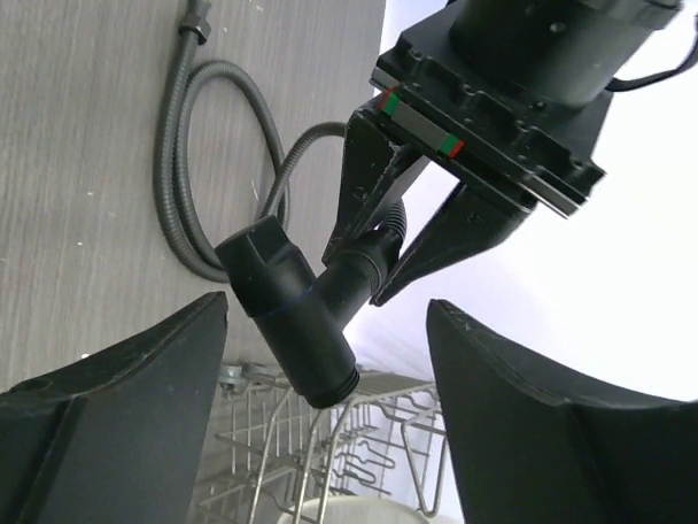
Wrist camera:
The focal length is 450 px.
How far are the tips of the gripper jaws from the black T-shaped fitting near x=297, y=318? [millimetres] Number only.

16

